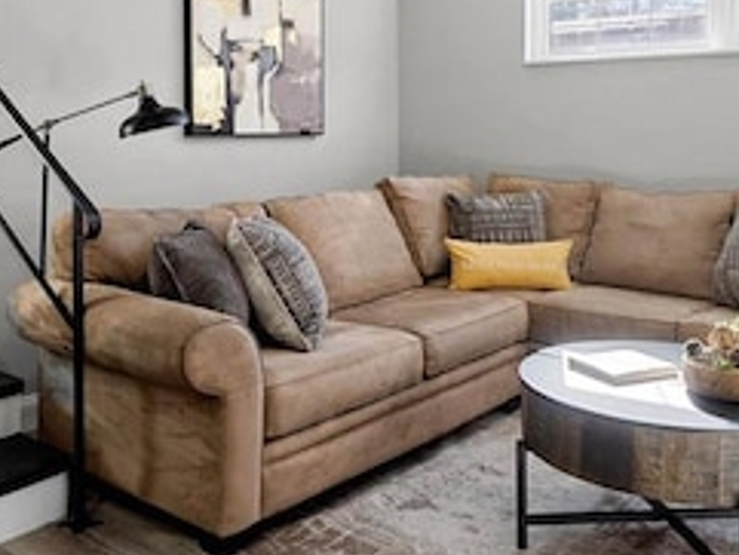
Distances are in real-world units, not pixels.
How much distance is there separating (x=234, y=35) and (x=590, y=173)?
208 cm

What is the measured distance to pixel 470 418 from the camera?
12.4ft

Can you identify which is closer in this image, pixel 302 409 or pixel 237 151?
pixel 302 409

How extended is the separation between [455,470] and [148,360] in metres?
1.29

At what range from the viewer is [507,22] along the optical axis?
508 centimetres

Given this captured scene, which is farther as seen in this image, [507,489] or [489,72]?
[489,72]

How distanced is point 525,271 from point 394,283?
2.08 feet

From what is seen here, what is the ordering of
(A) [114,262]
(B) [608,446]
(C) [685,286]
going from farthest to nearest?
(C) [685,286] → (A) [114,262] → (B) [608,446]

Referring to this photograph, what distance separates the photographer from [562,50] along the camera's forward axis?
495 centimetres

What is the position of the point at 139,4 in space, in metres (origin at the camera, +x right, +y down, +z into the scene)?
(-1.06, -1.26, 3.89)

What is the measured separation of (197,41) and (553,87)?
80.1 inches

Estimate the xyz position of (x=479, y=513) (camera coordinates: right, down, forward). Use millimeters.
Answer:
(349, 743, 3067)

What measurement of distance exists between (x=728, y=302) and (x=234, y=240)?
7.10 feet

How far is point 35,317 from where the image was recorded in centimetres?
308

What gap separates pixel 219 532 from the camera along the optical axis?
107 inches

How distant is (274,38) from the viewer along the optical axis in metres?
4.58

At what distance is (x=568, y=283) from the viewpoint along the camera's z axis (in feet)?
14.5

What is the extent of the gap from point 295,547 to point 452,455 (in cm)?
93

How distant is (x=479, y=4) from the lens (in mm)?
5174

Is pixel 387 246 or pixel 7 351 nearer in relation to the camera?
pixel 7 351

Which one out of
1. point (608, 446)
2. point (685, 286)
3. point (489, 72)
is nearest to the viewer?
point (608, 446)

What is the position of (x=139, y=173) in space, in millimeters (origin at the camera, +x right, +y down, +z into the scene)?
(-1073, -495, 4043)

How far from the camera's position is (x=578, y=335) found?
4.04 meters
